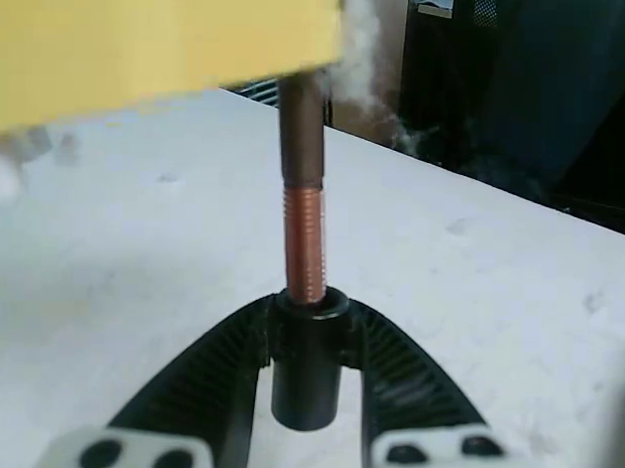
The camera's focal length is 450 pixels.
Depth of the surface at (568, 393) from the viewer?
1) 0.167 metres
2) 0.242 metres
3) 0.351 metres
2

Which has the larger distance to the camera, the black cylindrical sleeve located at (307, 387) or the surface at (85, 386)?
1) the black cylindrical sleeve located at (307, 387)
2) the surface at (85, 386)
2

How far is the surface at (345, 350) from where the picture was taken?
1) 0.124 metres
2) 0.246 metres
1

